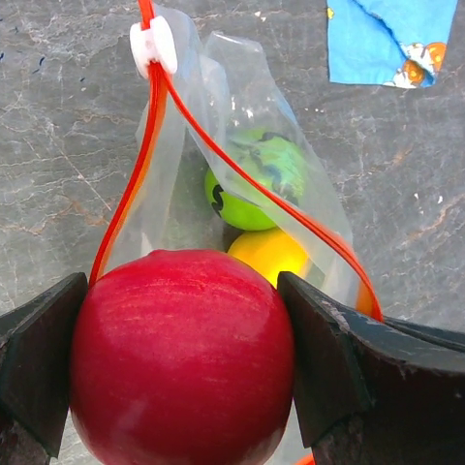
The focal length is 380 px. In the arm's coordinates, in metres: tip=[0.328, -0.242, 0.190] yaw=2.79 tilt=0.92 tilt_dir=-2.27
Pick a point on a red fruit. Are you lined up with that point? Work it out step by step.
Red fruit: at (182, 351)
Spot straight below the gripper: (181, 280)
Gap right in the image ~ -0.018 m
Gap up in the image ~ -0.011 m
Image right, in the arm's axes = (cos(yaw), sin(yaw)) = (cos(2.79), sin(2.79)) = (-0.939, 0.344)
Image up, in the arm's axes = (-sin(yaw), cos(yaw)) = (-0.344, -0.939)
Move = gap right * image right + gap up * image up = -0.018 * (-0.939, 0.344) + (-0.011) * (-0.344, -0.939) = (0.021, 0.004) m
New position = tip + move = (0.328, -0.242) + (0.021, 0.004) = (0.349, -0.238) m
Length of the move = sqrt(0.021**2 + 0.004**2) = 0.021 m
Lined up (within 0.02 m)? 0.021 >= 0.02, so no
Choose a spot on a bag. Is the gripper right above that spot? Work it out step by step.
Bag: at (230, 213)
Spot straight below the gripper: (181, 280)
Gap right in the image ~ 0.100 m
Gap up in the image ~ 0.028 m
Image right, in the arm's axes = (cos(yaw), sin(yaw)) = (cos(2.79), sin(2.79)) = (-0.939, 0.344)
Image up, in the arm's axes = (-sin(yaw), cos(yaw)) = (-0.344, -0.939)
Move = gap right * image right + gap up * image up = 0.100 * (-0.939, 0.344) + 0.028 * (-0.344, -0.939) = (-0.104, 0.008) m
New position = tip + move = (0.328, -0.242) + (-0.104, 0.008) = (0.224, -0.234) m
Length of the move = sqrt((-0.104)**2 + 0.008**2) = 0.104 m
Lined up (within 0.02 m)? 0.104 >= 0.02, so no
